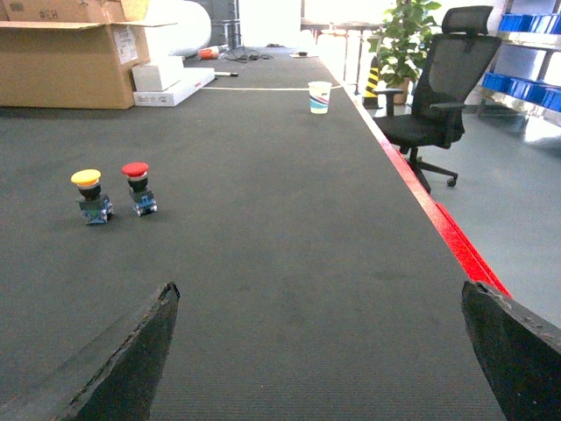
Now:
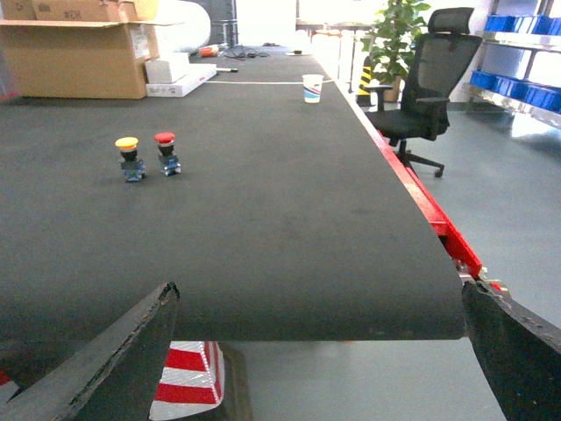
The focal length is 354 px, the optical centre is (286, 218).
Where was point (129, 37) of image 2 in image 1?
[112, 40]
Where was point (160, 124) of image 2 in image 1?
[144, 142]
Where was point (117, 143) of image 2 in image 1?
[74, 178]
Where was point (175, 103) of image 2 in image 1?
[165, 113]
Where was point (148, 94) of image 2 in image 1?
[136, 103]
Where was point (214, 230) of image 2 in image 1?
[190, 306]
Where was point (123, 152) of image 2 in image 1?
[81, 189]
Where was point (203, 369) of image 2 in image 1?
out of view
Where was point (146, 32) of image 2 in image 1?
[134, 33]
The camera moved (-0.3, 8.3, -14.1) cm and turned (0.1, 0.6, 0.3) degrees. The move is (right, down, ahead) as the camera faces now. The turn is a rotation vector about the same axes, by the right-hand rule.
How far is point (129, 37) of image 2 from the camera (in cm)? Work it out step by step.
Same point in image 1: (112, 40)
Lens distortion: small
Without the rotation = (112, 40) rotated by (-0.1, -0.6, -0.3) degrees = (107, 41)
Shift in x = 107 - 129 = -22 px
Pixels from centre = 107 - 286 = -179 px
Depth = (focal length * move right - pixels from centre * move ahead) / shift = (354 * (-0.3) - (-179) * (-14.1)) / (-22) = (-106.2 - 2523.9) / (-22) = -2630.1 / (-22) = 119.5 cm
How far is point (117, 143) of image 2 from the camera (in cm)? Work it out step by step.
Same point in image 1: (74, 178)
Lens distortion: small
Without the rotation = (74, 178) rotated by (-0.1, -0.6, -0.3) degrees = (69, 179)
Shift in x = 69 - 117 = -48 px
Pixels from centre = 69 - 286 = -217 px
Depth = (focal length * move right - pixels from centre * move ahead) / shift = (354 * (-0.3) - (-217) * (-14.1)) / (-48) = (-106.2 - 3059.7) / (-48) = -3165.9 / (-48) = 66.0 cm
